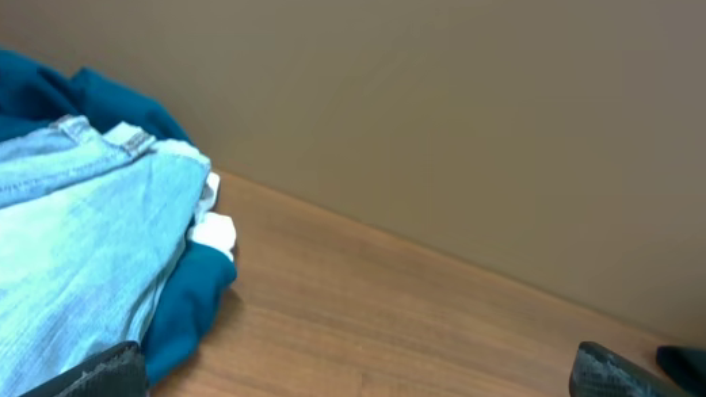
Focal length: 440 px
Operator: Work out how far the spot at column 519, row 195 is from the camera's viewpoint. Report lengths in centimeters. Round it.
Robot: Its depth is about 62 centimeters.
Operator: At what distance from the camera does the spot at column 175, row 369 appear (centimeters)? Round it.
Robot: It's about 33 centimeters away.
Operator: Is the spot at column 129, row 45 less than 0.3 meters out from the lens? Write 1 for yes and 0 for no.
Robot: 0
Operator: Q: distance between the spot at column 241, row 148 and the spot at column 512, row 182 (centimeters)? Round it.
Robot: My estimate is 38 centimeters.
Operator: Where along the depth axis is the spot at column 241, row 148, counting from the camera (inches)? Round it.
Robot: Roughly 24 inches from the viewpoint.
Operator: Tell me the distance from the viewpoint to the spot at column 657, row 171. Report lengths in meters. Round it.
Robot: It's roughly 0.59 meters from the lens.
